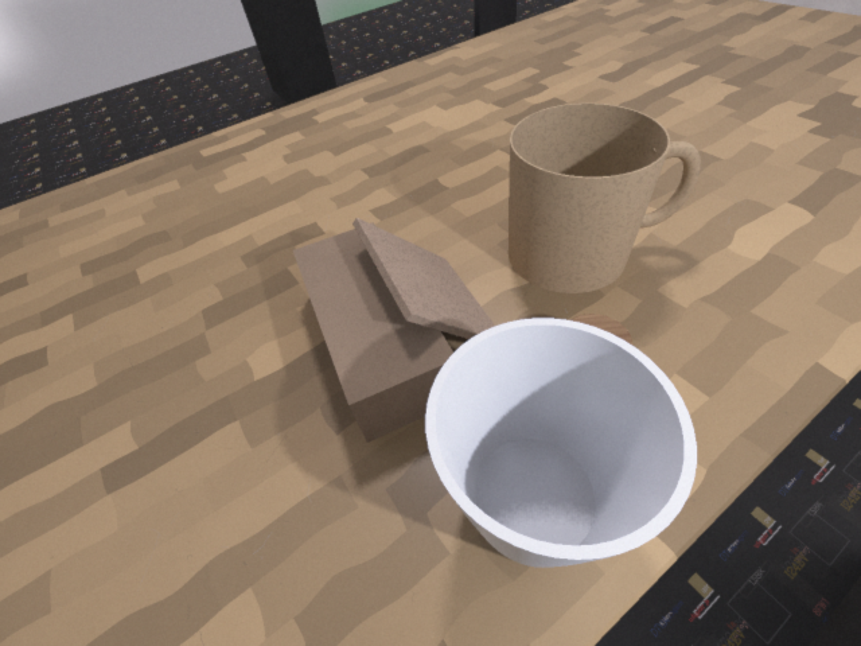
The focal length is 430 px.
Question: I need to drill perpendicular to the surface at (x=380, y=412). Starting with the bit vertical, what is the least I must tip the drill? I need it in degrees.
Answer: around 90 deg

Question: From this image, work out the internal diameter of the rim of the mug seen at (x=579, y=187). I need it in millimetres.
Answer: around 91 mm

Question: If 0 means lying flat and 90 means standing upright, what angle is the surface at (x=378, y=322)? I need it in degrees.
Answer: around 0 deg

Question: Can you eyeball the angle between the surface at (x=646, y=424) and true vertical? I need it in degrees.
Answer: around 9 deg

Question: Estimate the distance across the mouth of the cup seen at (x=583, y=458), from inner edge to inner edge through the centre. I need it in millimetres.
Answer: around 86 mm

